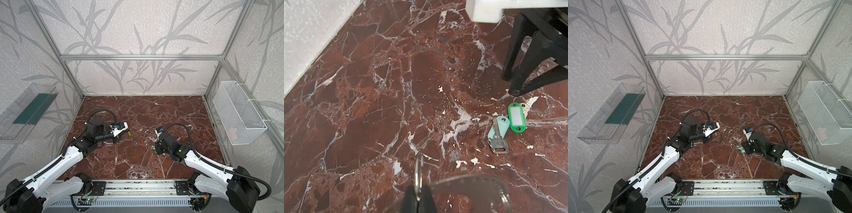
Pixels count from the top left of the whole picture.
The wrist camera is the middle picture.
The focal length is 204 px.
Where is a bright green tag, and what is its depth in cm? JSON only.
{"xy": [517, 116], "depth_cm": 32.4}
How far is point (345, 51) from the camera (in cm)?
57.4
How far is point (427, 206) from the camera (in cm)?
7.8
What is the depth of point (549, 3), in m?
0.173
